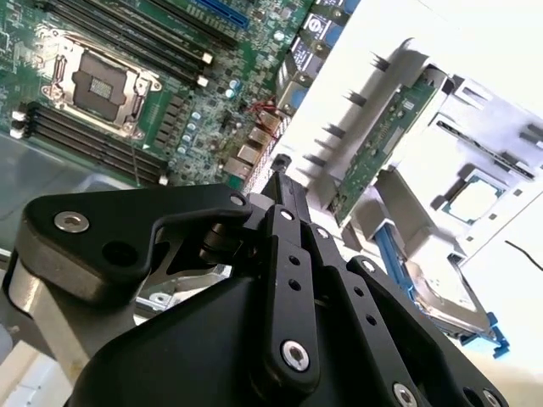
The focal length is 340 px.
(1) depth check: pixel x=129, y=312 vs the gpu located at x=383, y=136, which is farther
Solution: The gpu located at x=383, y=136
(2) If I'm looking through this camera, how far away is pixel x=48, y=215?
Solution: 6.8 centimetres
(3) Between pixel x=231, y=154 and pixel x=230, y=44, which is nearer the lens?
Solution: Pixel x=230, y=44
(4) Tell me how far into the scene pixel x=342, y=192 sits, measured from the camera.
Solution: 34.8 centimetres
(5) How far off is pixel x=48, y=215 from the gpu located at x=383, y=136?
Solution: 29.5 centimetres
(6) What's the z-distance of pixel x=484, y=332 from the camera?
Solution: 31.0 centimetres
